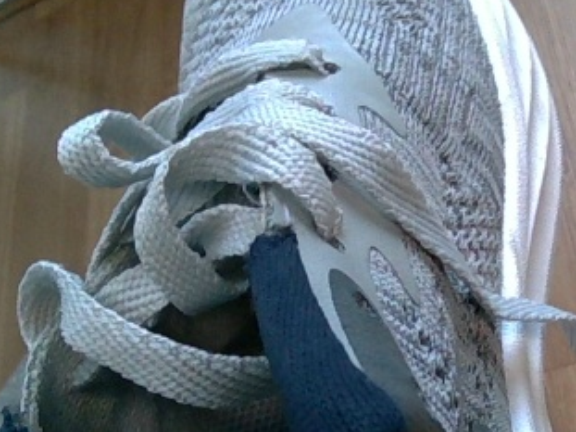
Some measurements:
1. For my depth test, please say which of the surface at (504, 136) and the sneaker near (356, 104) is the farther object.
the surface at (504, 136)
2. Could you check if the surface at (441, 154) is closer to the camera than 320 mm?
yes
3. What's the depth of the surface at (380, 225) in this frame?
102 mm
4. Who's closer to the camera, the surface at (234, 65) or the surface at (241, 225)?
the surface at (241, 225)
5. Quick one: depth of the surface at (178, 286)?
96 mm
6. Give me the range from the camera to the surface at (326, 282).
79 mm
7. If I drew a straight line from the surface at (178, 286) to the sneaker near (356, 104), how long would it be?
46 mm
